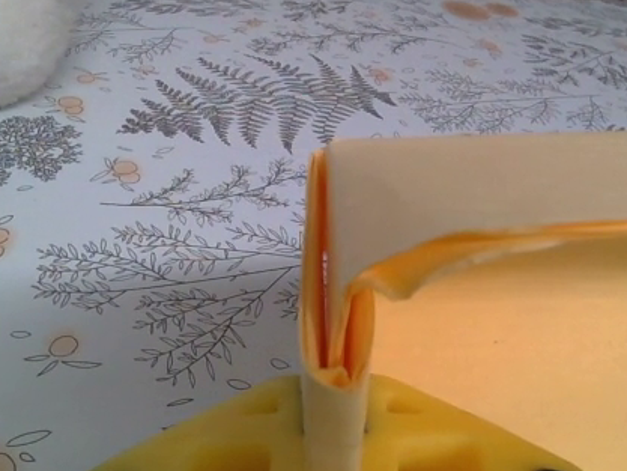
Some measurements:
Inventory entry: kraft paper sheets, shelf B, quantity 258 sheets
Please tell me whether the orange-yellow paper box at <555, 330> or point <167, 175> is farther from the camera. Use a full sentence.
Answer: Of the orange-yellow paper box at <555, 330> and point <167, 175>, the one farther from the camera is point <167, 175>.
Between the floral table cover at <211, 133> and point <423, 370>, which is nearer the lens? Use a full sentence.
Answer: Looking at point <423, 370> and the floral table cover at <211, 133>, what sits nearer the lens is point <423, 370>.
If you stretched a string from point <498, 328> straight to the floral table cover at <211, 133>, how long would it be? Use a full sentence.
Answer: The floral table cover at <211, 133> lies at a distance from point <498, 328> of about 0.214 meters.
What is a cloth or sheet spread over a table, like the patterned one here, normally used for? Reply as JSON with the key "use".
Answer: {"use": "covering and protecting or decorating a table"}
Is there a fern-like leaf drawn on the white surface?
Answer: Yes, a dark fern-like leaf is drawn on it.
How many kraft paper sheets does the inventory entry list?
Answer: The entry lists 258 sheets of kraft paper.
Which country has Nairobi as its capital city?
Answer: Nairobi is the capital of Kenya.
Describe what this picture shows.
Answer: A folded, orange-yellow paper object sits at the yellow gripper fingers, above a white surface printed with leafy branches and small orange fruits.
